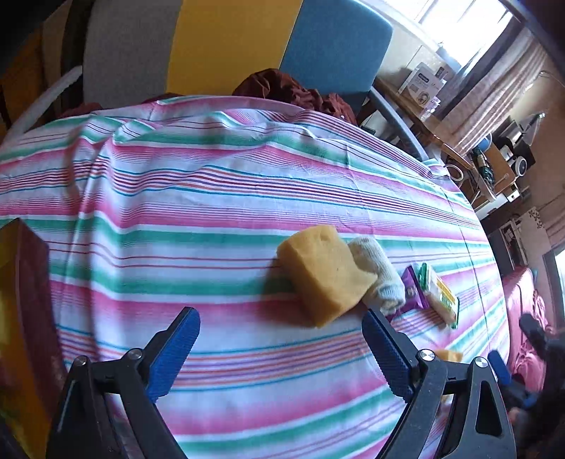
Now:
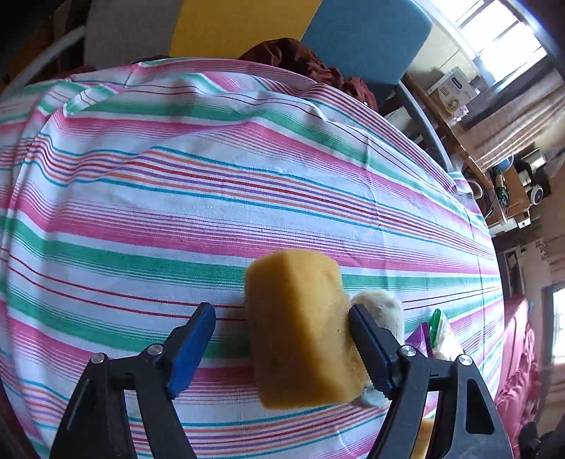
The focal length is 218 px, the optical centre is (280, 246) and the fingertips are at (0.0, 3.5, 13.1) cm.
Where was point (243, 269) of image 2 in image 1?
[279, 236]
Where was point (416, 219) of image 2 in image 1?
[393, 199]
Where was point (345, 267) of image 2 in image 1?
[343, 233]
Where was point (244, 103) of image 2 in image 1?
[258, 132]
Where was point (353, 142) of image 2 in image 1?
[336, 150]
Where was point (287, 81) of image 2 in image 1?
[281, 110]
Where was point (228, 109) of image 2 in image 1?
[248, 137]
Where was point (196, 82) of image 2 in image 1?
[221, 119]
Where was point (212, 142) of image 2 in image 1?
[244, 161]
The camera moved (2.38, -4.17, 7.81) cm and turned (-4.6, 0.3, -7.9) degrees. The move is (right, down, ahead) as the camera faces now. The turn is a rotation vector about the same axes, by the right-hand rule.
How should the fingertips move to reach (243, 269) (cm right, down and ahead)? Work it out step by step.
Same point in image 1: (279, 236)
Lens distortion: small
With the camera's turn undone = (279, 236) rotated by (4.6, -0.3, 7.9) degrees = (280, 218)
Disparity in y = 218 − 269 = -51 px
Pixels from centre = 218 − 246 = -28 px
Depth = (focal length × move down − pixels from centre × move ahead) ÷ disparity = (218 × (-4.17) − (-28) × 7.81) ÷ (-51) = (-909.06 − (-218.68)) ÷ (-51) = -690.38 ÷ (-51) = 13.5 cm
Right of the camera = (x − centre x) × depth ÷ focal length = (243 − 280) × 13.5 ÷ 218 = -2.3 cm
Down from the camera = (y − centre y) × depth ÷ focal length = (269 − 246) × 13.5 ÷ 218 = 1.4 cm
From the fingertips = (right, down, depth) − fingertips = (-2.3, 1.4, 13.5) − (0.0, 3.5, 13.1) = (-2.3, -2.1, 0.4) cm
Between the fingers? no
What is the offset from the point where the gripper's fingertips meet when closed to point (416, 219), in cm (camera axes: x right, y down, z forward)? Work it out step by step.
Same point in image 1: (393, 199)
Lens distortion: large, but it has little effect on this depth
With the camera's turn undone = (393, 199) rotated by (4.6, -0.3, 7.9) degrees = (400, 197)
Disparity in y = 197 − 219 = -22 px
Pixels from centre = 197 − 246 = -49 px
Depth = (focal length × move down − pixels from centre × move ahead) ÷ disparity = (218 × (-4.17) − (-49) × 7.81) ÷ (-22) = (-909.06 − (-382.69)) ÷ (-22) = -526.37 ÷ (-22) = 23.9 cm
Right of the camera ≈ 17.4 cm
Down from the camera ≈ -3.6 cm
From the fingertips = (right, down, depth) − fingertips = (17.4, -3.6, 23.9) − (0.0, 3.5, 13.1) = (17.4, -7.1, 10.8) cm
Between the fingers? no
